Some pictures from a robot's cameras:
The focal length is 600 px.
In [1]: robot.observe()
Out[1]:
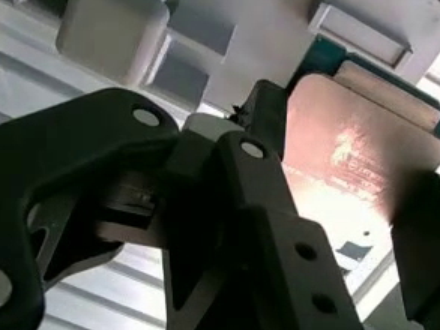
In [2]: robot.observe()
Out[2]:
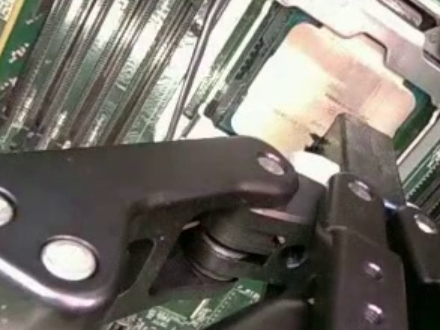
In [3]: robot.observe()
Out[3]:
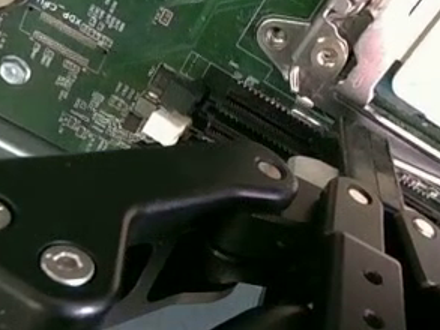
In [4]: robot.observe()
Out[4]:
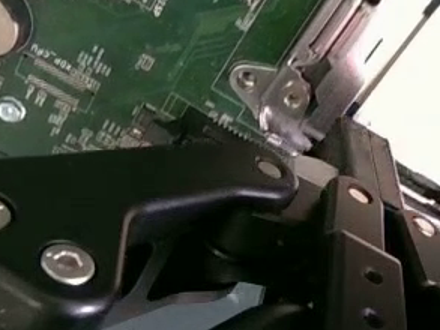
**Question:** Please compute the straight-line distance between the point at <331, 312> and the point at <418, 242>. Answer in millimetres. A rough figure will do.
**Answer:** 42 mm

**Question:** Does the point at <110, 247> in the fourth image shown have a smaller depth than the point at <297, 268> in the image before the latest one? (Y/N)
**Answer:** Y

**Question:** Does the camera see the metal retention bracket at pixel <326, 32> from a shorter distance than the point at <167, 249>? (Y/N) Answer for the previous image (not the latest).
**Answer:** N

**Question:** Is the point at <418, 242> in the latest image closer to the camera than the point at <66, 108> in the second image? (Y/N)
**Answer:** Y

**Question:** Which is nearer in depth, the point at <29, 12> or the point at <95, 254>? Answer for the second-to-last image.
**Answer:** the point at <95, 254>

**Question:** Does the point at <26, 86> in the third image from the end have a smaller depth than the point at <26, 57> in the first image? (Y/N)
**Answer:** Y

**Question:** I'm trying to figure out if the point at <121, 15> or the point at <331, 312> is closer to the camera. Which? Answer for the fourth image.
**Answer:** the point at <331, 312>

